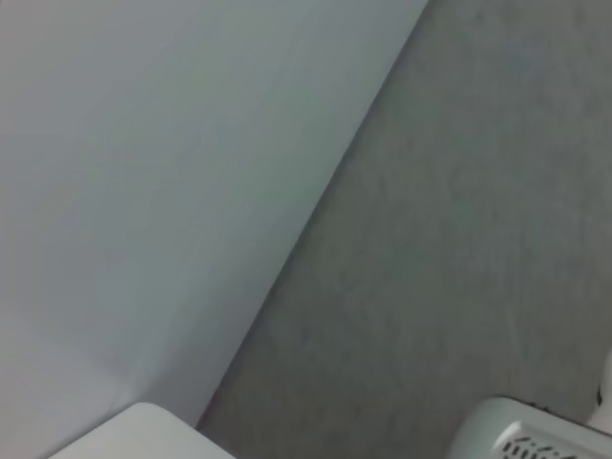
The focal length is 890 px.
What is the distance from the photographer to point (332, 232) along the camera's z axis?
1116 millimetres

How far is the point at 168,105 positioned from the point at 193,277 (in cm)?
27.1

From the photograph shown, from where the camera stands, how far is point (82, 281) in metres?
0.566

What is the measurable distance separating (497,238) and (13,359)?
2.168 feet

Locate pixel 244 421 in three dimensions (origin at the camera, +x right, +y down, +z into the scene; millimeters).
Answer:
(-84, 260, 1204)

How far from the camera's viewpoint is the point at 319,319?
1.142 metres

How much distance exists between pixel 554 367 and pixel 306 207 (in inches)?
13.45

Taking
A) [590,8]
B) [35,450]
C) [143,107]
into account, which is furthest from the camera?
[590,8]

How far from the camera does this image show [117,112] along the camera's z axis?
48.3 centimetres

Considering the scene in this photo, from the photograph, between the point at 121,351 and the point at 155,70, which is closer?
the point at 155,70

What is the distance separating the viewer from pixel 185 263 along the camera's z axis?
2.427 feet

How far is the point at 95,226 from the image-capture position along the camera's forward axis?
53.7cm

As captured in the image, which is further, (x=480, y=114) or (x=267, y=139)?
(x=480, y=114)

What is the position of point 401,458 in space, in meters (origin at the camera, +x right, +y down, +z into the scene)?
(0.119, 0.288, 1.137)

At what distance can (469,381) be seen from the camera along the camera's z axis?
109.3 cm

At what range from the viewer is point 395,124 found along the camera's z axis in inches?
42.08

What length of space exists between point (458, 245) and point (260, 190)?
0.336 m

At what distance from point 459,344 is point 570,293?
142 millimetres

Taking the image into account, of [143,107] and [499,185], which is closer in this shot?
[143,107]

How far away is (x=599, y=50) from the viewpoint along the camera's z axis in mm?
986

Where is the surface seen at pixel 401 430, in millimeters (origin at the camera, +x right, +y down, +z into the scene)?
(119, 252, 1131)

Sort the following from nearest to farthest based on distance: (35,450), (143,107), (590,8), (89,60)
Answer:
1. (89,60)
2. (143,107)
3. (35,450)
4. (590,8)

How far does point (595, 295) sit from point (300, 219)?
34.4 centimetres
